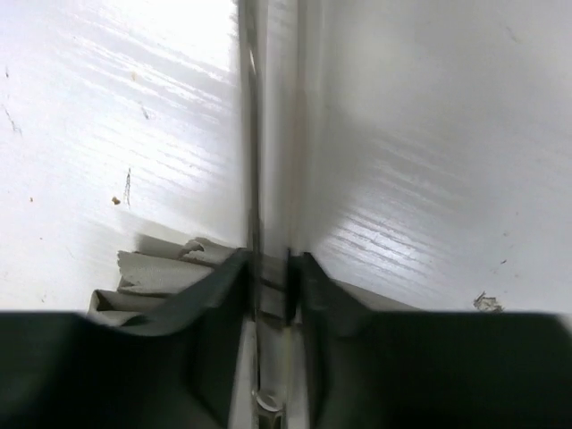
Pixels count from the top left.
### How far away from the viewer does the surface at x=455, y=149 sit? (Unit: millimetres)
roughly 123 mm

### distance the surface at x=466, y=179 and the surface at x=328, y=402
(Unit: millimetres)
roughly 102 mm

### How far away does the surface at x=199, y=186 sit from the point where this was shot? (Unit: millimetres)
roughly 139 mm

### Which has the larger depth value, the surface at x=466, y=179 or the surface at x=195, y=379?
the surface at x=466, y=179

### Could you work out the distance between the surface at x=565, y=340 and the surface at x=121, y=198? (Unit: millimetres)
roughly 148 mm

